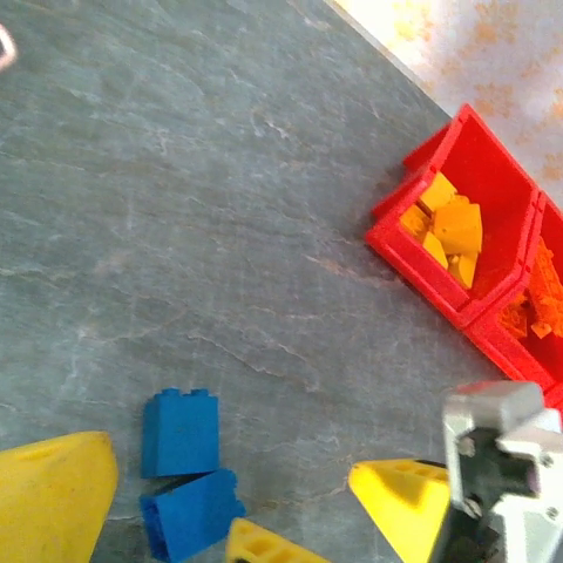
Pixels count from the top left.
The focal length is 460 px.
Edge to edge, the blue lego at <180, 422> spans 0.04 metres.
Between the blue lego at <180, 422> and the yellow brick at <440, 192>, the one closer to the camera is the blue lego.
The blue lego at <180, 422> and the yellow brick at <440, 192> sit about 0.31 metres from each other.
